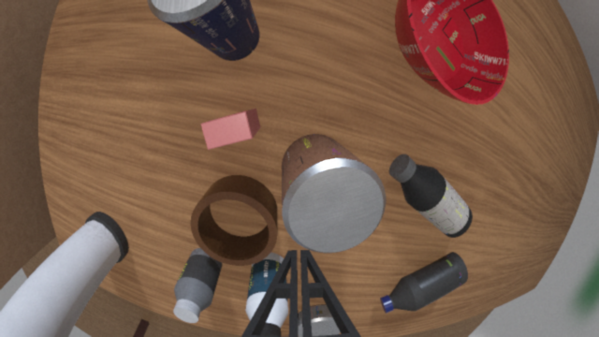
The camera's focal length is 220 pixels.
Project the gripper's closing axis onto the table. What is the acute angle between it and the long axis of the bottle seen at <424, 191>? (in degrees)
36
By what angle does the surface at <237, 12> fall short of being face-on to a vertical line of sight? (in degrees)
90
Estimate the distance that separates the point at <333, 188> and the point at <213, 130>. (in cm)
9.8
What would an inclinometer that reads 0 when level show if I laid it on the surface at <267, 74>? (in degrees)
0
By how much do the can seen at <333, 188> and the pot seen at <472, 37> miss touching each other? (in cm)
10.7
